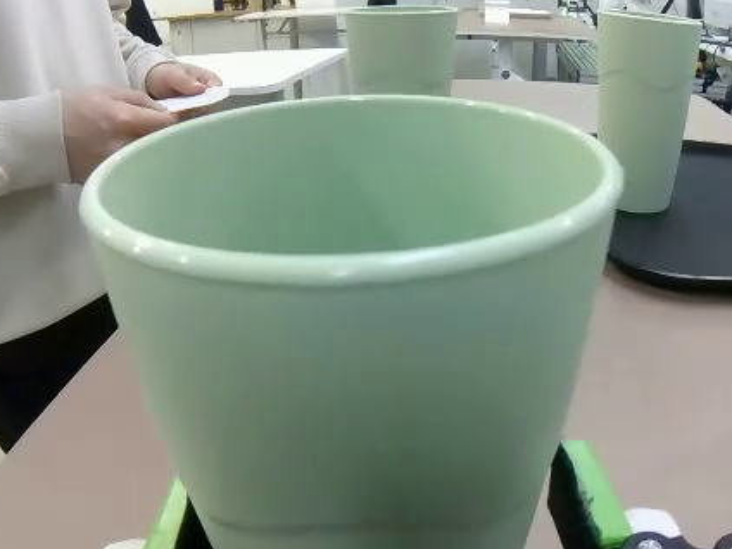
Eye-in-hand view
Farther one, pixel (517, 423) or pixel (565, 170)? pixel (565, 170)
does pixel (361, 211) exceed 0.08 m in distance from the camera yes
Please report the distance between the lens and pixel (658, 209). 0.472 m
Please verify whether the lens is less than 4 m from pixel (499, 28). yes
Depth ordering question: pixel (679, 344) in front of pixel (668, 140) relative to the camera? yes
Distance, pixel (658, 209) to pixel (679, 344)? 0.194 m
